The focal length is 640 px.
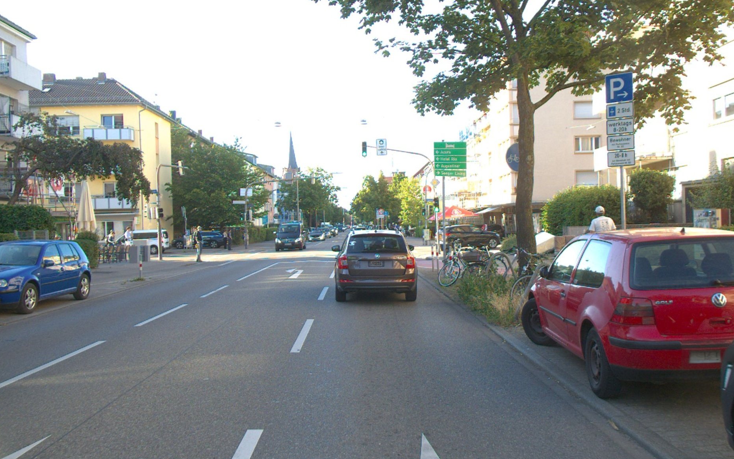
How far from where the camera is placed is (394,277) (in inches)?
484

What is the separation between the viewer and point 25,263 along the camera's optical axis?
45.0 feet

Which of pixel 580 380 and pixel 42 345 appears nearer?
pixel 580 380

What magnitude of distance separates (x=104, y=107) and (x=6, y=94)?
21.3 m

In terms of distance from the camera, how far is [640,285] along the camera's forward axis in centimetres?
507

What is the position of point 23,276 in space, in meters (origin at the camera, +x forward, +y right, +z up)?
(13.23, -7.09, -0.91)

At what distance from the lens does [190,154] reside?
62.0 meters

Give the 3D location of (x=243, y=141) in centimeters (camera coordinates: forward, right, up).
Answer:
(6214, -1202, 816)

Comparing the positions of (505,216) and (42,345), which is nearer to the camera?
(42,345)

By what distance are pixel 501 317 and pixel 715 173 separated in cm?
1566

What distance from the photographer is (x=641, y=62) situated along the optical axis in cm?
1004

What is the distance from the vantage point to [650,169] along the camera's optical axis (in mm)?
26782

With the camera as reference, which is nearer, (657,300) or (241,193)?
(657,300)

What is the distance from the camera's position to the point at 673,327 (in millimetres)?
5116

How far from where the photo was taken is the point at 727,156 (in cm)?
2382

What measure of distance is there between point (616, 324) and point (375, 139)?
1231 inches

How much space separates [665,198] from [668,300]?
2290 centimetres

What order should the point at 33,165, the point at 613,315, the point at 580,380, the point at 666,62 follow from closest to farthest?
the point at 613,315, the point at 580,380, the point at 666,62, the point at 33,165

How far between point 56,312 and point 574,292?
11.3 metres

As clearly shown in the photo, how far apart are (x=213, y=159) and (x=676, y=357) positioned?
5916 cm

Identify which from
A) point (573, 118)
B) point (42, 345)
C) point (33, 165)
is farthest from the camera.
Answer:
point (573, 118)

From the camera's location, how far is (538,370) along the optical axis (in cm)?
699

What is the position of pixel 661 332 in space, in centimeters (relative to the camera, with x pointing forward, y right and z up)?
(479, 222, -74)
